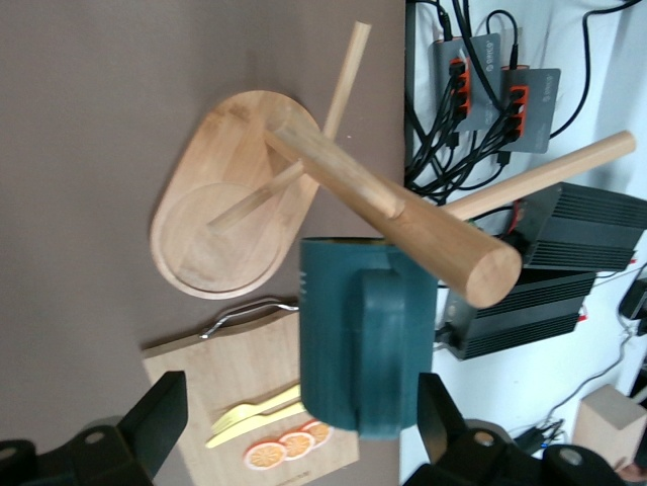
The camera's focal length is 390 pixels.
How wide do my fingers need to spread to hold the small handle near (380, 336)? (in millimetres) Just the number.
21
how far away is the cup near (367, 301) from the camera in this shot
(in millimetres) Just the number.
170
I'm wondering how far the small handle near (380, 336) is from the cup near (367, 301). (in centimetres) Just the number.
1.7
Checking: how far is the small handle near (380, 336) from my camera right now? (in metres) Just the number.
0.172
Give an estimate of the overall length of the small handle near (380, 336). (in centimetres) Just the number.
8.1
